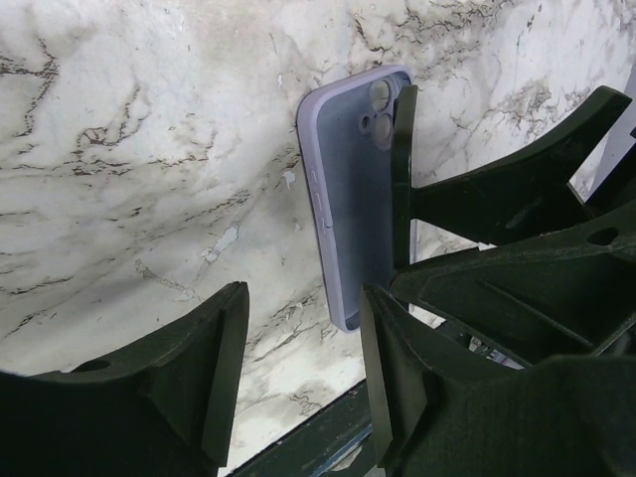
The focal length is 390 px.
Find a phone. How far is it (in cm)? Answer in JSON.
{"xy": [345, 116], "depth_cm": 18.9}
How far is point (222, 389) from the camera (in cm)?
10.7
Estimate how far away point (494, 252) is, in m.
0.154
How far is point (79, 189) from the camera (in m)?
0.127
